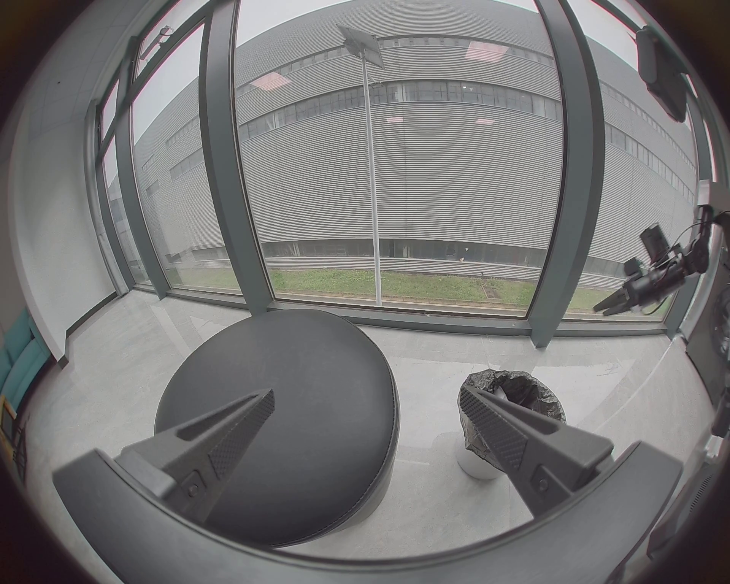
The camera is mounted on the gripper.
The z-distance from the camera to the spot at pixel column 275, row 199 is 741 mm.
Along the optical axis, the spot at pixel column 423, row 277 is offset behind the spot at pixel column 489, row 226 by 173 mm.
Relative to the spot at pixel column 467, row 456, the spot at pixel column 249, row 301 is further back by 457 mm.
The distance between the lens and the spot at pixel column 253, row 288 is 859 mm.
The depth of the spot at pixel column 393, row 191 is 654 mm.
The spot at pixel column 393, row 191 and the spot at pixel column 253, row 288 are 745 mm apart.
